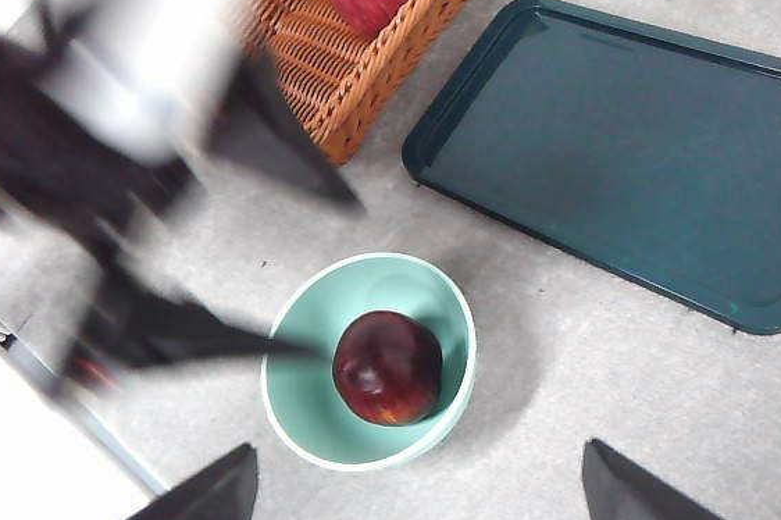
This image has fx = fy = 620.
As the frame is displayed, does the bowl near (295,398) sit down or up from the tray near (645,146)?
down

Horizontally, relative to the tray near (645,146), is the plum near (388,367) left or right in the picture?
left

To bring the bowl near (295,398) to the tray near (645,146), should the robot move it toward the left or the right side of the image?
right

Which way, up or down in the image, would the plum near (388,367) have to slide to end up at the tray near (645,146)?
up

